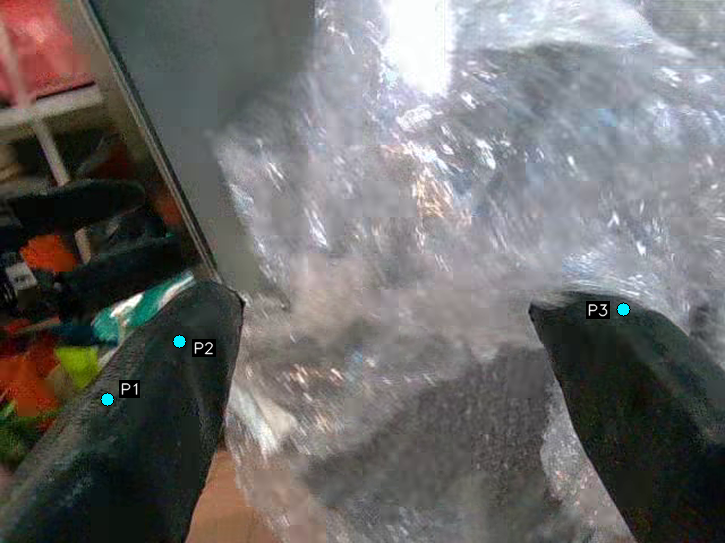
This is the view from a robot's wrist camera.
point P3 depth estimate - 8 centimeters
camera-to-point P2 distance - 7 centimeters
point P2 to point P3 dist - 7 centimeters
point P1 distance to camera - 6 centimeters
